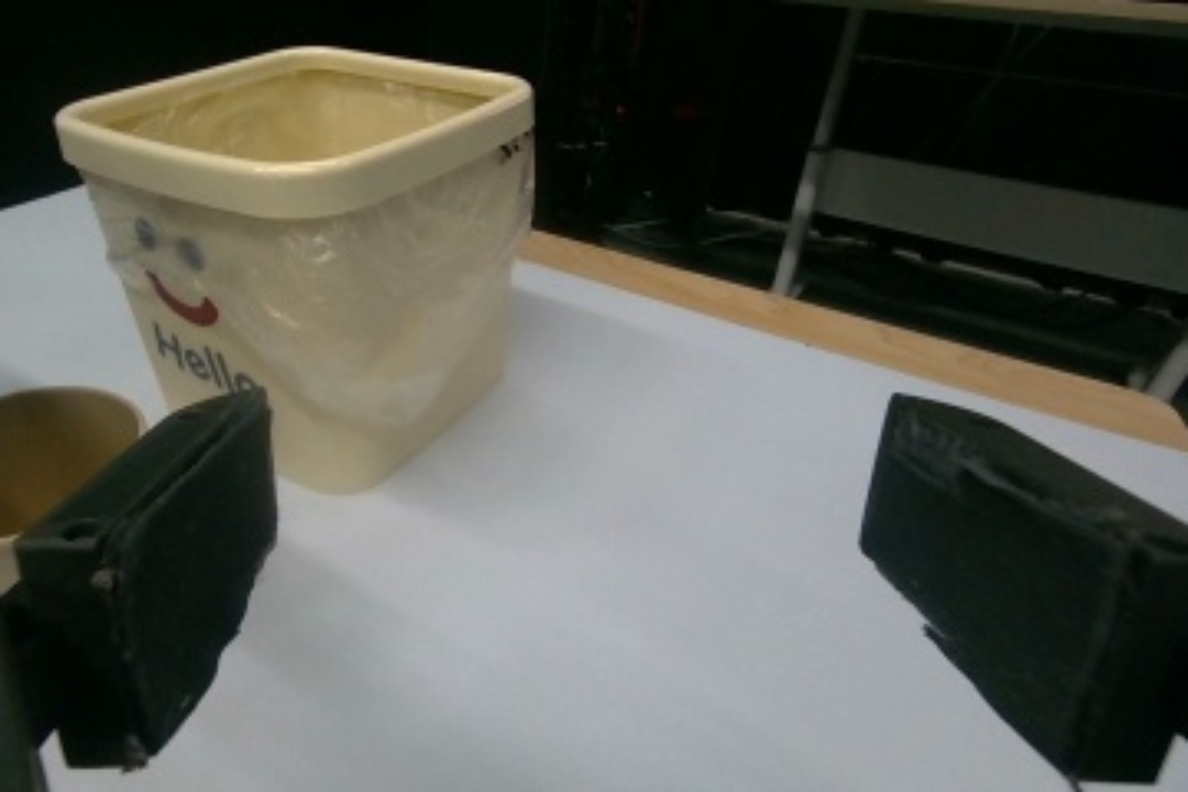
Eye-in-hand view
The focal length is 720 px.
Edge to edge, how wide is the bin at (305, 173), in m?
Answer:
0.181 m.
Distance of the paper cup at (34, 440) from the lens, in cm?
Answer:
24.5 cm.
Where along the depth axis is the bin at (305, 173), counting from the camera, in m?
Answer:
0.229 m.
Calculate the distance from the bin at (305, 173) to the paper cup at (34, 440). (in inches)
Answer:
5.2 in.
